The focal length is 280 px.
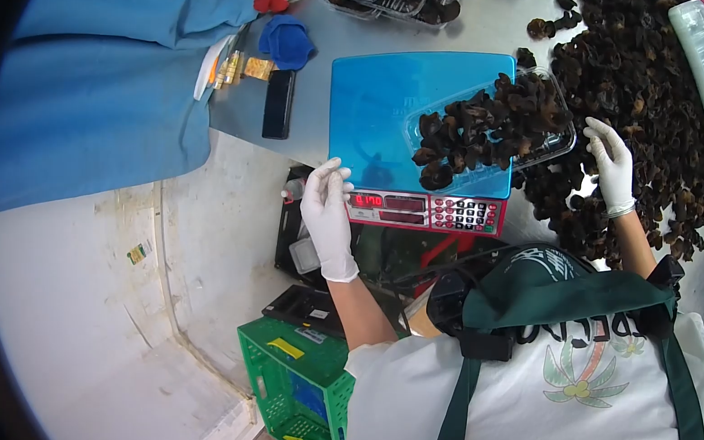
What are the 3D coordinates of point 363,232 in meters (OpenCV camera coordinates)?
(0.063, 0.065, 1.508)

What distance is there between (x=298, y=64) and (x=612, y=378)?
71.7 cm

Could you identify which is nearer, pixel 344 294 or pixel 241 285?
pixel 344 294

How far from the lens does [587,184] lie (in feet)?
1.211

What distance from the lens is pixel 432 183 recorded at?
1.209 ft

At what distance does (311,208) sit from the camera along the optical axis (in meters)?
0.346

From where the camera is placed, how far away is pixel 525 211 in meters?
0.438

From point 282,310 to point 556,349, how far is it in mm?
921

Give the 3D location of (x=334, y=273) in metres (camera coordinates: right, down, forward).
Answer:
(-0.022, 0.065, 0.337)

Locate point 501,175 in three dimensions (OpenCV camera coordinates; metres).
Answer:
(0.212, -0.063, 0.354)

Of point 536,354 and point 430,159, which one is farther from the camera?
point 430,159

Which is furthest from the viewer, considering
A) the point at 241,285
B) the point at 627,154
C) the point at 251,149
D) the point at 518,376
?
the point at 241,285

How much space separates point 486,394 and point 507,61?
414 mm

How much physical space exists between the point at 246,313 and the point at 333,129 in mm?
1188

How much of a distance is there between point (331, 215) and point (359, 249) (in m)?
1.231

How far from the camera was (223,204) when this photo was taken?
1.029 metres

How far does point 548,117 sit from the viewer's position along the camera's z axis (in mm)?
280

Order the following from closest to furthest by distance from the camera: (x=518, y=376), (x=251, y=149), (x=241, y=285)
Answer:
(x=518, y=376) → (x=251, y=149) → (x=241, y=285)

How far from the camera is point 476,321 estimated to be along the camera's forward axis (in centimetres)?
20.1

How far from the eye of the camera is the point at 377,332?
0.358 meters

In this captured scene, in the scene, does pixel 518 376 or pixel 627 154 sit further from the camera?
pixel 627 154

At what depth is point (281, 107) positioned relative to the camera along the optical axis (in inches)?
23.07

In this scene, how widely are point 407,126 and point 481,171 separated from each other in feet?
0.409
